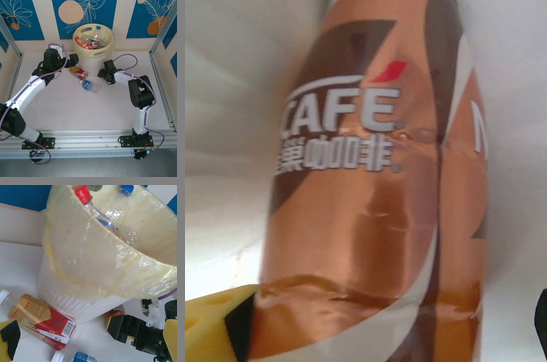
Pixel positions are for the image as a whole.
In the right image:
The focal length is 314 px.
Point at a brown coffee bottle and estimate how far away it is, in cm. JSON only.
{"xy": [379, 238], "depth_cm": 6.1}
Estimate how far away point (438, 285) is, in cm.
6.4
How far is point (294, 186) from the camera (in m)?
0.067
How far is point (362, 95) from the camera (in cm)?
6.5
